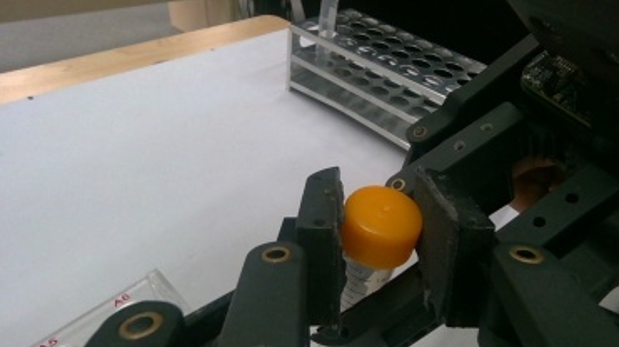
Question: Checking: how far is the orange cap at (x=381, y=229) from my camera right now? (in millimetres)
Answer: 83 millimetres.

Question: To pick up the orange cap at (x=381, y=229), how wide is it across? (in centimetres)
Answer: 1.7 centimetres.

